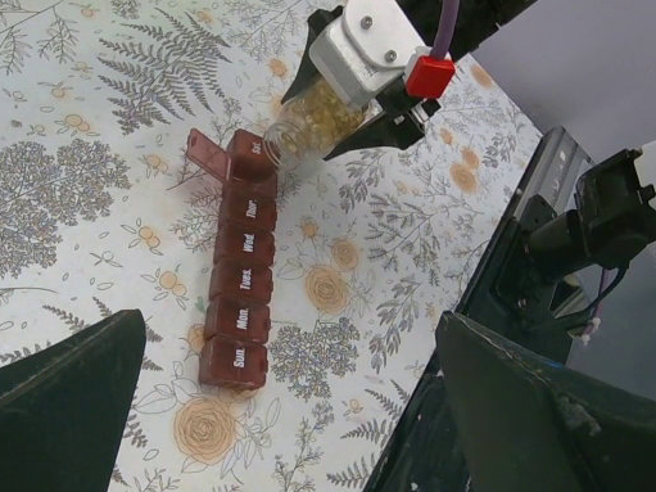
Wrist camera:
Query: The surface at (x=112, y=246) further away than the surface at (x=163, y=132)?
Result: Nope
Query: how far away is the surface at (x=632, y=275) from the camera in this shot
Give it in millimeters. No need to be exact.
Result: 707 mm, roughly.
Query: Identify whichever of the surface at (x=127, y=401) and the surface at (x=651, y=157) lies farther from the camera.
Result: The surface at (x=651, y=157), I'd say.
